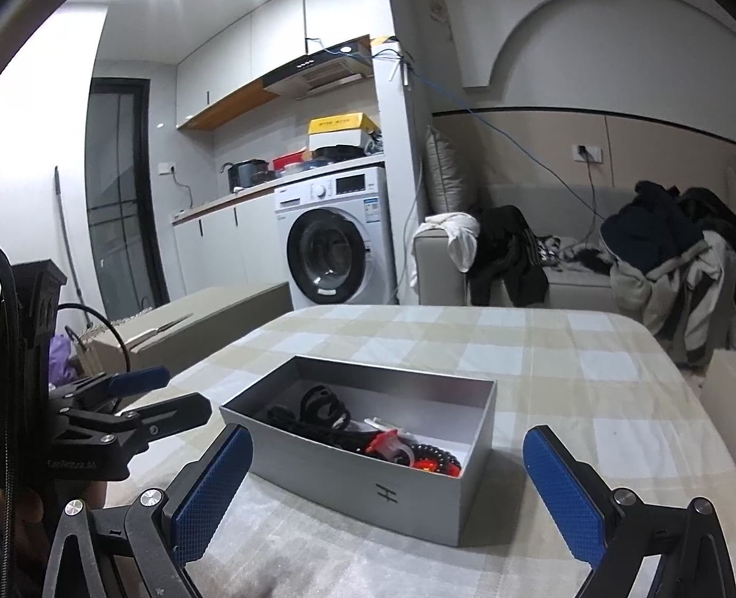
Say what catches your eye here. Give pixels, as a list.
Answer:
- dark bead bracelet [438,454]

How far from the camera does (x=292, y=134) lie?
6.871 ft

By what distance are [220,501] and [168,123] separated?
284.9cm

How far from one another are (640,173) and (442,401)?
1.914 metres

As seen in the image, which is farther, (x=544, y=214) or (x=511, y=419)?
(x=544, y=214)

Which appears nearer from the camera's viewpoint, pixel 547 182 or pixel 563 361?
pixel 563 361

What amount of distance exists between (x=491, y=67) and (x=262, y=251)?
170.5 centimetres

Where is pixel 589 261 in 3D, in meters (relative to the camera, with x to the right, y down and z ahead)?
(0.862, -0.171, 1.053)

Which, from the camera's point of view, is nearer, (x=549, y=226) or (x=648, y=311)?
(x=648, y=311)

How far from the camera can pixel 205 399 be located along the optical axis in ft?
0.518

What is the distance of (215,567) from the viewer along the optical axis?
13.5 centimetres

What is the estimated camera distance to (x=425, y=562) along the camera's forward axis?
0.136m

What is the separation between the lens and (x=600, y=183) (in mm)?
1356

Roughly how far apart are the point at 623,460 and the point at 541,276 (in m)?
0.978

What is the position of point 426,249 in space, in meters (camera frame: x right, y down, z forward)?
(0.209, -0.180, 1.148)

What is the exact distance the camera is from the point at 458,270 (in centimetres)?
111.1

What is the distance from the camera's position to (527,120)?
144.8 cm

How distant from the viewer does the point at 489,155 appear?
1602 millimetres
